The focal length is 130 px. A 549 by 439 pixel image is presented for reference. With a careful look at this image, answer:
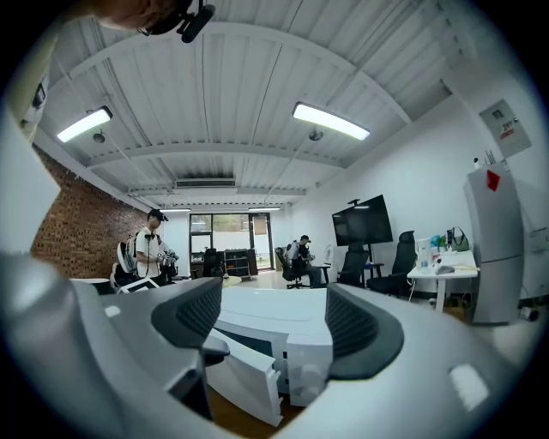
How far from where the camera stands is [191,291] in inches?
2.36

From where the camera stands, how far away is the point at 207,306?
0.214 feet

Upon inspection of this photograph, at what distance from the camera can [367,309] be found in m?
0.04

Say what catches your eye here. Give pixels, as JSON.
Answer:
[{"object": "microwave", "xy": [296, 330]}]
